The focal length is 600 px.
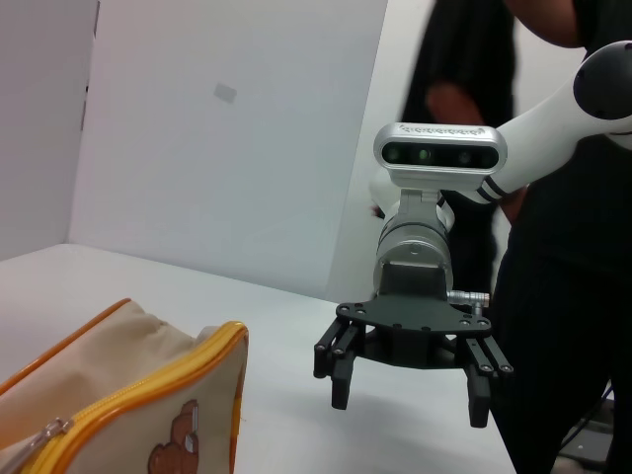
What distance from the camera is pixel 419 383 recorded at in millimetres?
643

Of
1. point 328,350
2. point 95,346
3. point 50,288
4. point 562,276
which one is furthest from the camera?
point 562,276

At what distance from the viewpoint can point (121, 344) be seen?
287 millimetres

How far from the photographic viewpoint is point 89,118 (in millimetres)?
866

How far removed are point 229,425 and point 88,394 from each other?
97 mm

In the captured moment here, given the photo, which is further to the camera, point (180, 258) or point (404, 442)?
point (180, 258)

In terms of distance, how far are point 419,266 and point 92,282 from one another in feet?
1.545

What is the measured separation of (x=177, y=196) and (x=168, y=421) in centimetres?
65.6

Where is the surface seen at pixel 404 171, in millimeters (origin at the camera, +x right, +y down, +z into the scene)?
(64, -46, 403)

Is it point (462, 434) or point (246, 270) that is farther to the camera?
point (246, 270)

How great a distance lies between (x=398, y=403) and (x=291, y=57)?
49.2 cm

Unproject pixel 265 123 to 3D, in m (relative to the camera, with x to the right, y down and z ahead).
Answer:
(-0.063, -0.164, 0.852)

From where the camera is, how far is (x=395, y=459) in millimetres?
479

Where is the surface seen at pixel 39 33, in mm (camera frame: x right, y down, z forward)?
(-319, -246, 721)

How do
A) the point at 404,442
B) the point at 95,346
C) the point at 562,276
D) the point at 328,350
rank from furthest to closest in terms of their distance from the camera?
the point at 562,276 → the point at 404,442 → the point at 328,350 → the point at 95,346

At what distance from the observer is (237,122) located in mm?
854

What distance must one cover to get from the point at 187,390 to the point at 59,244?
694mm

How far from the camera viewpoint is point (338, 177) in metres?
0.862

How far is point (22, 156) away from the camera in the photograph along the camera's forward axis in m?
0.744

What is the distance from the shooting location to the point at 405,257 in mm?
437

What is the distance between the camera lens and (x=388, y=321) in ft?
1.207

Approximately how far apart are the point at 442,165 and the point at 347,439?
0.789 feet
